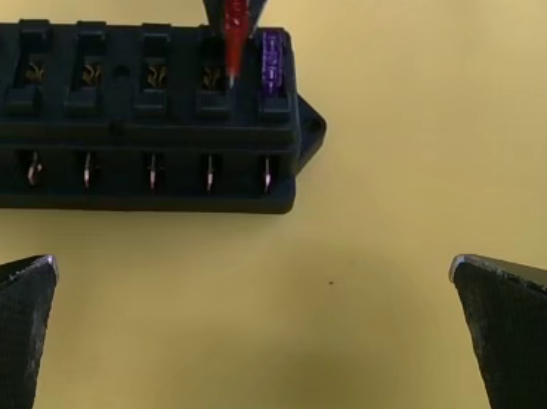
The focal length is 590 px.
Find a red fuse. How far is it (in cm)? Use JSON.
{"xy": [235, 8], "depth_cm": 12.9}
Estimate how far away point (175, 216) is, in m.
0.154
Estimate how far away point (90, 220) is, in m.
0.154
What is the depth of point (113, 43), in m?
0.145
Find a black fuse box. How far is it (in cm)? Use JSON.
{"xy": [93, 115], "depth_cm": 13.5}
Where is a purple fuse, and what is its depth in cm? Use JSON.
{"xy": [271, 64], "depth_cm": 13.8}
